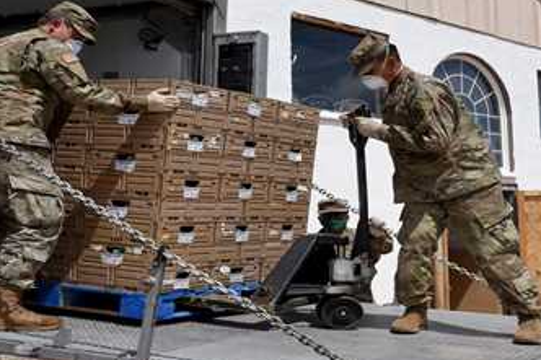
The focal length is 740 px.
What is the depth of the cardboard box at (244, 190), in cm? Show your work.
Endpoints: (219, 188), (269, 188)
Actual size ≈ 33.6 cm
Size in the image = 269 - 219 = 50 px
Depth = focal length * actual size / size in the image = 740 * 33.6 / 50 = 497.3 cm
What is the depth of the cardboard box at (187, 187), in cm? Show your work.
Endpoints: (161, 181), (221, 185)
Actual size ≈ 36.9 cm
Size in the image = sqrt((221 - 161)^2 + (185 - 181)^2) = 60 px
Depth = focal length * actual size / size in the image = 740 * 36.9 / 60 = 455.1 cm
